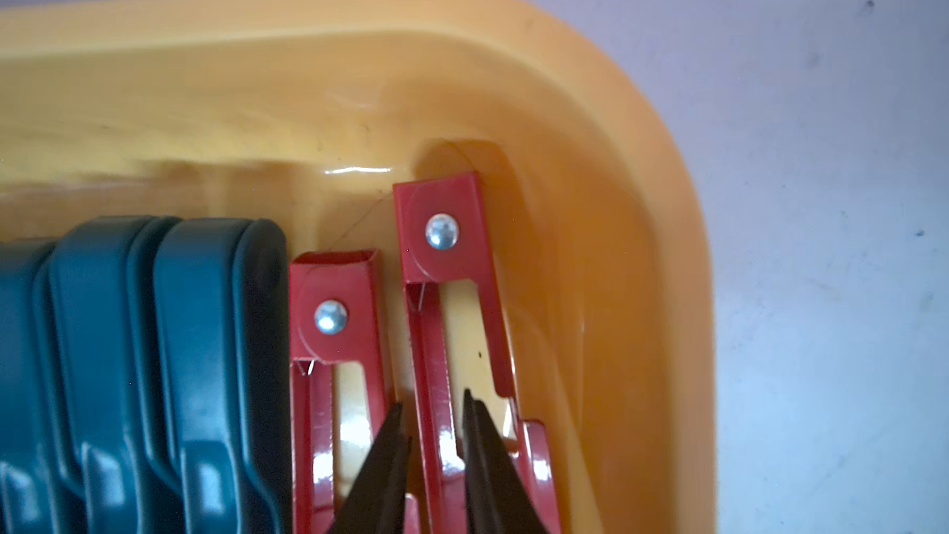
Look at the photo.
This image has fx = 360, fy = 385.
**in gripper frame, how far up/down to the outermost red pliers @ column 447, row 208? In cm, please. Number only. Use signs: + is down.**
-4.4

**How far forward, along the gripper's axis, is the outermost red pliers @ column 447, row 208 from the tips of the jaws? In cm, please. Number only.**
3.2

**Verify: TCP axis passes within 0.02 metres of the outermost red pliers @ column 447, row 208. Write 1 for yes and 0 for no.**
0

